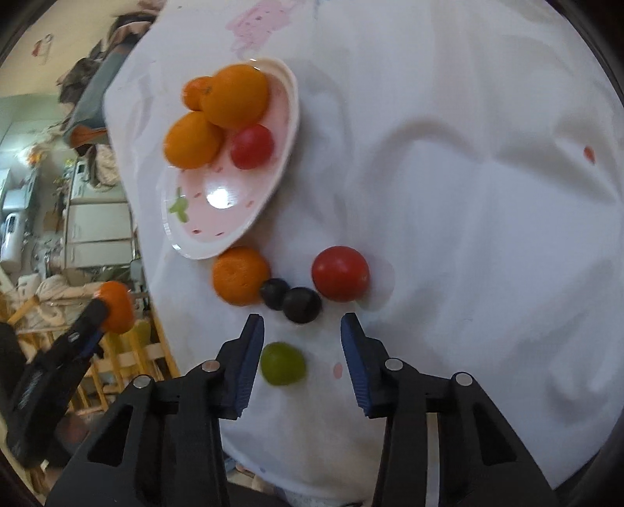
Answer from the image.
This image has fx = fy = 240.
Question: Any idea how wide the red tomato at (341, 275) is? (Unit: inches)
Answer: 1.2 inches

Question: Need the farther of the small orange at (239, 272) and the plate from the camera.
Answer: the plate

